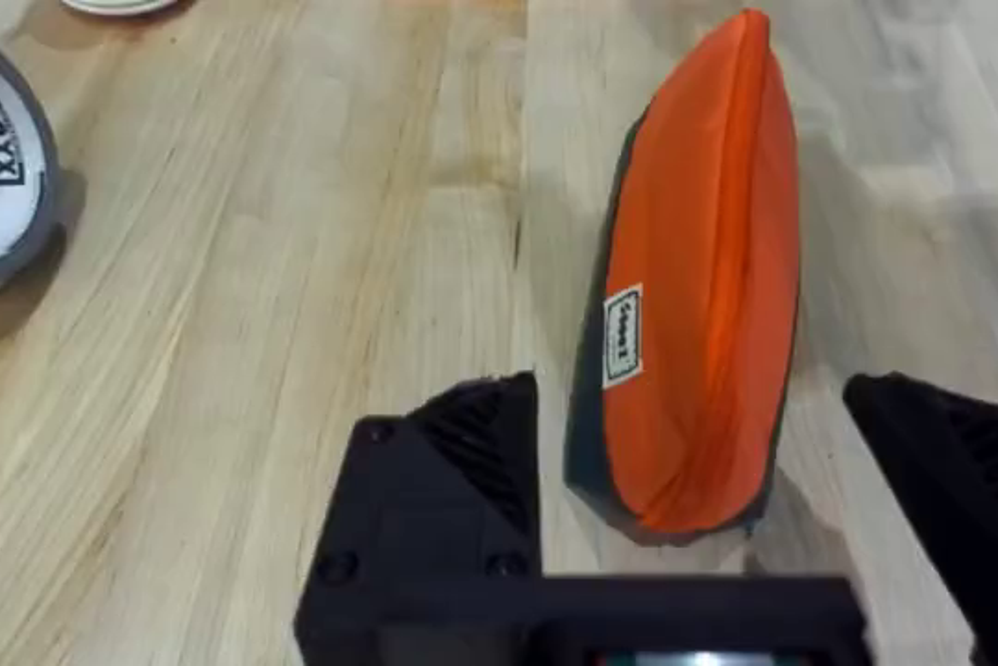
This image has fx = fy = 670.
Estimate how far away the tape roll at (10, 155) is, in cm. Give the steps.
Actual span ≈ 8.3 cm
Edges: (10, 61), (10, 278)
Apparent span = 278 - 61 = 217 px
Depth = focal length * actual span / apparent span = 670 * 8.3 / 217 = 25.6 cm
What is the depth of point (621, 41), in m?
0.402
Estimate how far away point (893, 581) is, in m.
0.254
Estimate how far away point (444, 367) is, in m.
0.283
